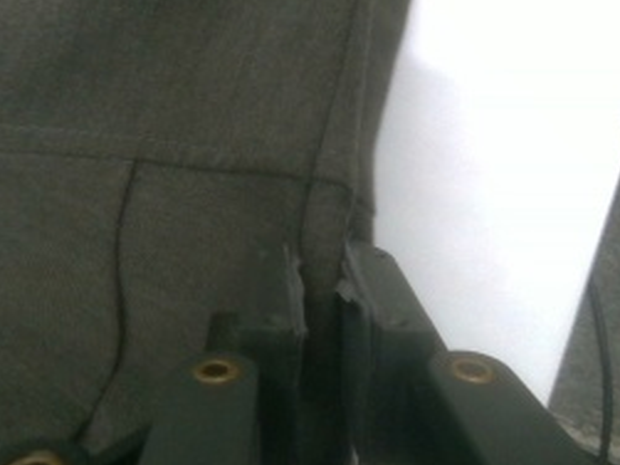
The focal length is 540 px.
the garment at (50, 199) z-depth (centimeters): 18.1
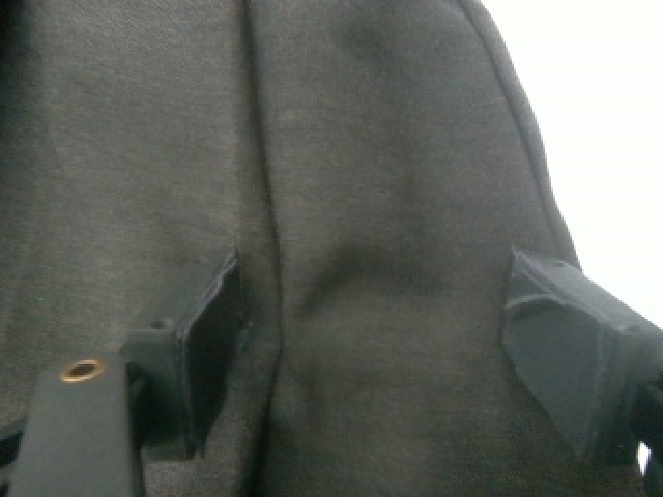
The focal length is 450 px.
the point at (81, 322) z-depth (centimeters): 11.7
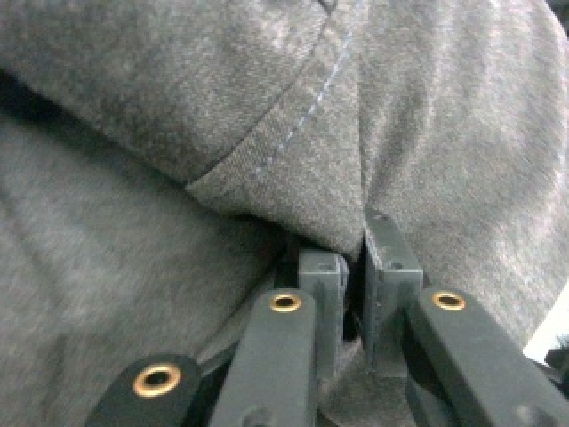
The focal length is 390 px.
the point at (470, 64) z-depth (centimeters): 12.7
